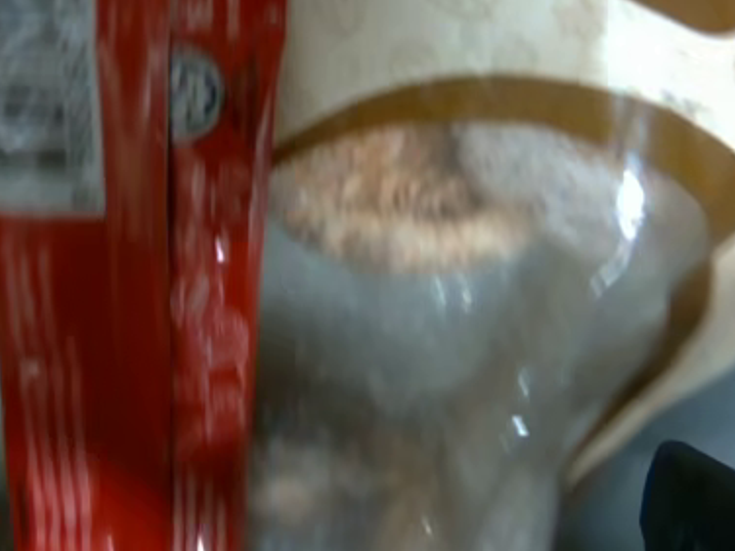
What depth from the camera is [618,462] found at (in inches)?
4.50

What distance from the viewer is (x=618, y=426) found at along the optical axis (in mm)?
106

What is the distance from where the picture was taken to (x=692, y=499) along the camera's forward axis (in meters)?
0.084

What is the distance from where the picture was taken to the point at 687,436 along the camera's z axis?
0.112m

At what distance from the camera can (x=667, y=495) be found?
0.089 meters

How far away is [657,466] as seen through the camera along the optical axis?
0.302 feet

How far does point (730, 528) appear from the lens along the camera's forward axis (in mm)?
78
